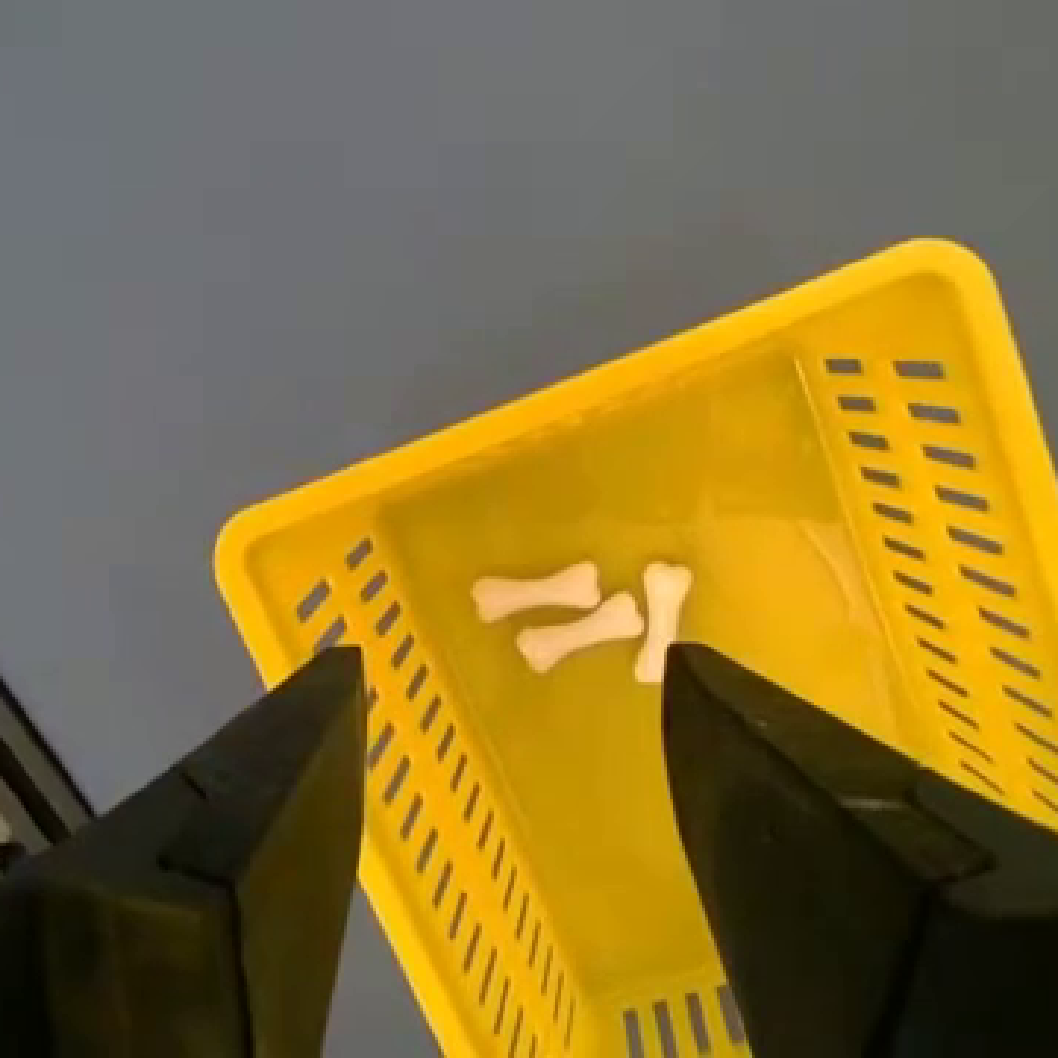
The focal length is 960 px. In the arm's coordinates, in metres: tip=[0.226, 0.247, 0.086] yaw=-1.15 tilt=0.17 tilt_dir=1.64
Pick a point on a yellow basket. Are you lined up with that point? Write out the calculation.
Yellow basket: pixel (968, 592)
Where the gripper would land: (561, 495)
Offset right in the image ≈ 0.067 m
Offset up in the image ≈ -0.005 m
Image right, in the arm's axes = (cos(yaw), sin(yaw)) = (cos(-1.15), sin(-1.15)) = (0.408, -0.913)
Image up, in the arm's axes = (-sin(yaw), cos(yaw)) = (0.913, 0.408)
Move = offset right * image right + offset up * image up = 0.067 * (0.408, -0.913) + (-0.005) * (0.913, 0.408) = (0.023, -0.063) m
New position = tip + move = (0.226, 0.247) + (0.023, -0.063) = (0.249, 0.184) m
Distance to move = sqrt(0.023^2 + (-0.063)^2) = 0.067 m
Lined up (within 0.02 m)? 0.067 >= 0.02, so no
